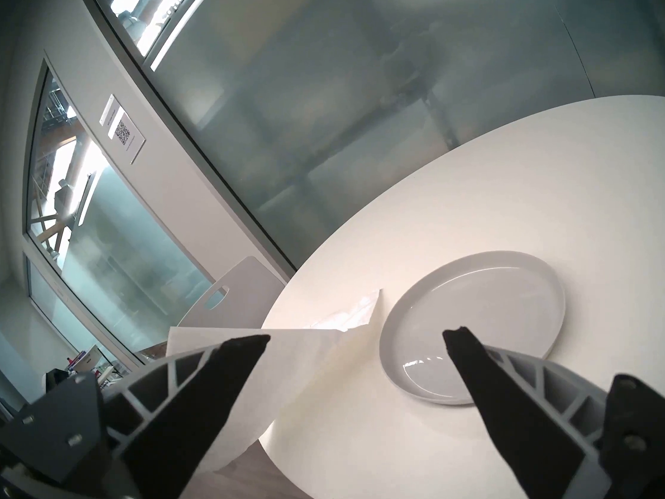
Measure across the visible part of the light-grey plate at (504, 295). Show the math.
Real span: about 18.2 cm
Opposite edges: (388, 375), (555, 273)
Span in the image = sqrt((555 - 388)^2 + (375 - 273)^2) = 196 px
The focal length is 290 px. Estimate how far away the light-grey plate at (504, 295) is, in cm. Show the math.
Distance = focal length * real span / span in the image = 290 * 18.2 / 196 = 26.9 cm
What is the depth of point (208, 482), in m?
1.382
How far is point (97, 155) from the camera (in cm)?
151.5
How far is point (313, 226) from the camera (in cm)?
130.1
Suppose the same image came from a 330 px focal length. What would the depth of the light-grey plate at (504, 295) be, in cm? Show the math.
Distance = focal length * real span / span in the image = 330 * 18.2 / 196 = 30.6 cm
